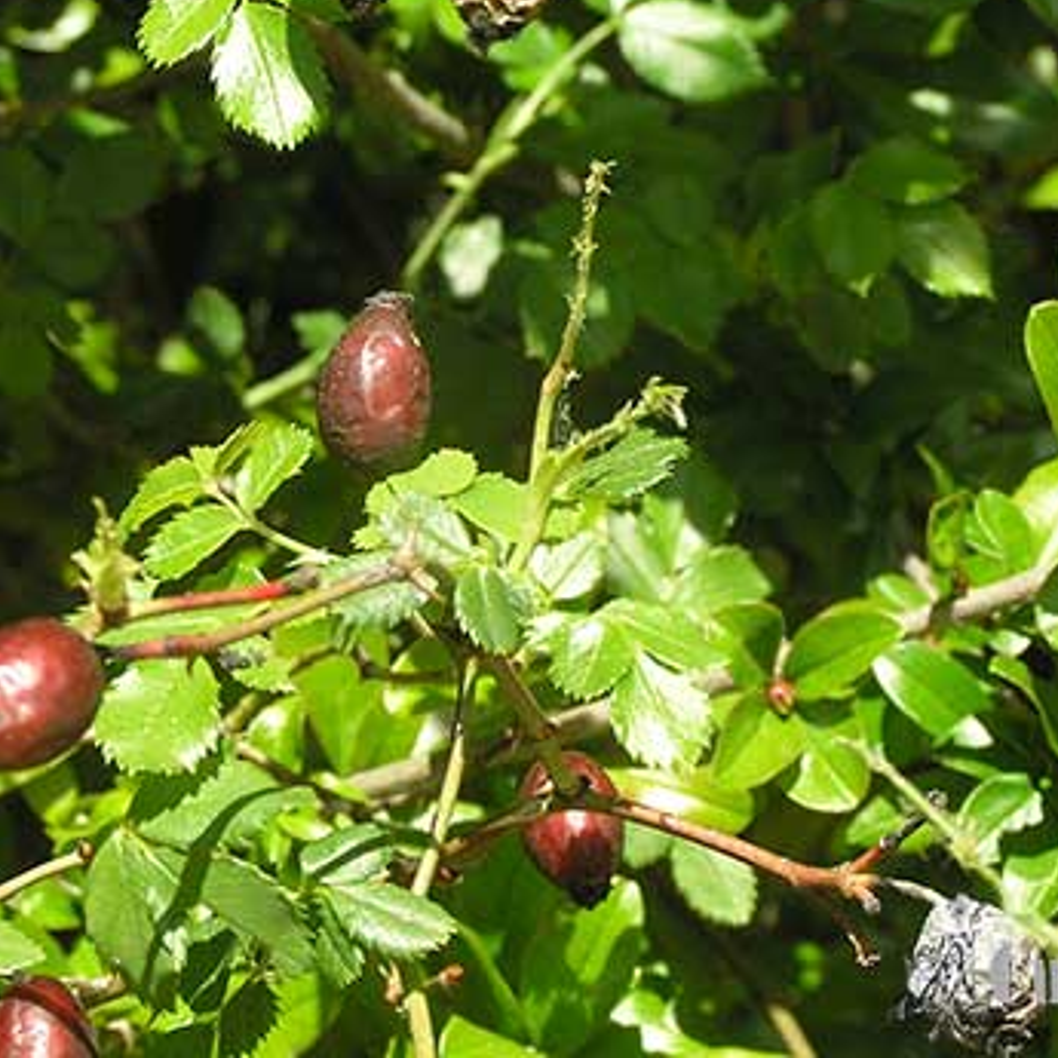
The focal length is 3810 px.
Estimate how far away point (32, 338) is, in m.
0.570
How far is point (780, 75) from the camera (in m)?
0.600
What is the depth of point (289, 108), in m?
0.445
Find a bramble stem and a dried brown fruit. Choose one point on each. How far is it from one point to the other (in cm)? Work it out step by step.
Bramble stem: at (268, 614), depth ≈ 39.7 cm
Dried brown fruit: at (375, 387), depth ≈ 43.1 cm
Gap in the image plane ≈ 2.6 cm
Depth gap = 43.1 - 39.7 = 3.4 cm
Straight-line distance = √(gap in the image plane² + depth gap²) = √(2.6² + 3.4²) = 4.3 cm
